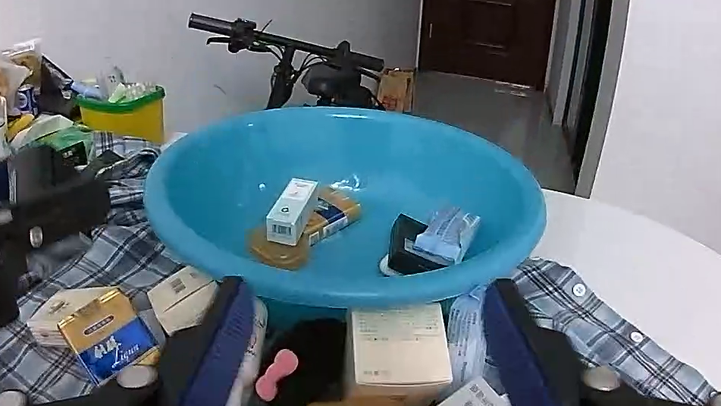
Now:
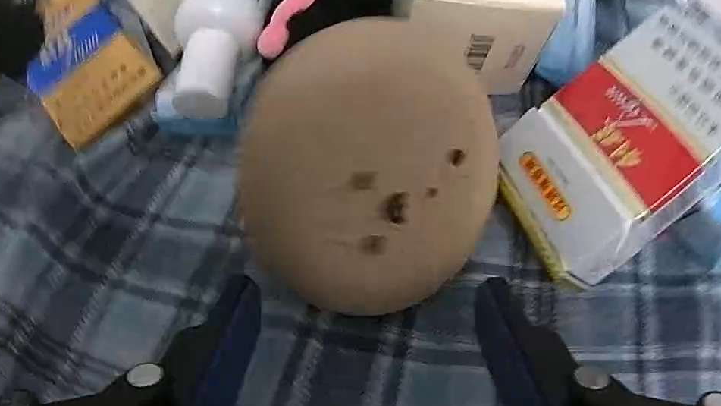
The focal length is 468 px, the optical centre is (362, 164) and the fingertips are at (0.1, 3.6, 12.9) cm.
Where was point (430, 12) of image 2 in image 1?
[364, 391]
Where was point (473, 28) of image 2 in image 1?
[391, 394]
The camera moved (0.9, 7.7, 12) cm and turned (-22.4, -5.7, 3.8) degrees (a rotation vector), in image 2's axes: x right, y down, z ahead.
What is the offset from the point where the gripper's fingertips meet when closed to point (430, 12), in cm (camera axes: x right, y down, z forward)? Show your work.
In image 1: (364, 391)
Lens distortion: too large to triangulate
Depth: about 15.4 cm
Right of the camera: about 2.3 cm
Down from the camera: about -5.2 cm
From the fingertips = (right, down, depth) - fingertips = (2.3, -5.2, 15.4) - (0.1, 3.6, 12.9) = (2.2, -8.8, 2.5) cm
Would the fingertips close on that exact spot? no
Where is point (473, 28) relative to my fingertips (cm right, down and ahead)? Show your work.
In image 1: (391, 394)
Lens distortion: too large to triangulate
Depth: about 15.9 cm
Right of the camera: about 4.0 cm
Down from the camera: about -4.9 cm
From the fingertips = (right, down, depth) - fingertips = (4.0, -4.9, 15.9) - (0.1, 3.6, 12.9) = (3.9, -8.5, 3.0) cm
Would the fingertips close on that exact spot? no
